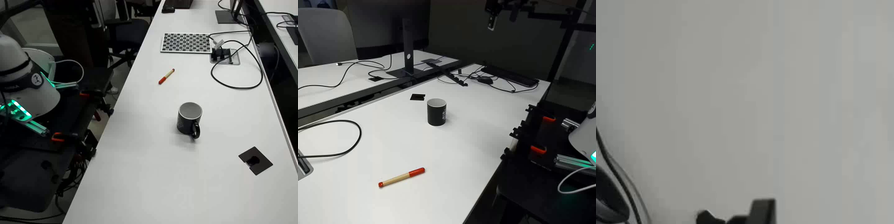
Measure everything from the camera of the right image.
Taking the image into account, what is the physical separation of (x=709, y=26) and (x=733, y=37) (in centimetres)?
2.9

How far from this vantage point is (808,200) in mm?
712

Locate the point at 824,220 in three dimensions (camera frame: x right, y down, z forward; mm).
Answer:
(112, 153, 724)

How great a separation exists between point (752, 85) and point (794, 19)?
10.4 centimetres

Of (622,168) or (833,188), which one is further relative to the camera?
(622,168)

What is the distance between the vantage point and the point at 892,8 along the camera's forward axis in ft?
1.730

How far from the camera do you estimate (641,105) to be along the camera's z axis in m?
0.719

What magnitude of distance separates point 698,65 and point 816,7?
17.0 cm

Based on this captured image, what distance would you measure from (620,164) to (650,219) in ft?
0.371

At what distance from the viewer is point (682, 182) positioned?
0.779 meters

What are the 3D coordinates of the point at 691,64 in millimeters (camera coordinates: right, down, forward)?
(-62, -57, 654)

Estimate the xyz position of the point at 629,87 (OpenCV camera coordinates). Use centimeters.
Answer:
(-14.6, -3.0, 71.0)

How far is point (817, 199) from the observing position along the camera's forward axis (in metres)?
0.707

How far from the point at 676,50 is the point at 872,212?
326mm

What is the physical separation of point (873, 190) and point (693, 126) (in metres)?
0.251

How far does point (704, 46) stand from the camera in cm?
63.4

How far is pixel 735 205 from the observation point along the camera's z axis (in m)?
0.770

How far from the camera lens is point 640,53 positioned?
67.4 cm

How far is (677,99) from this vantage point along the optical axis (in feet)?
2.272
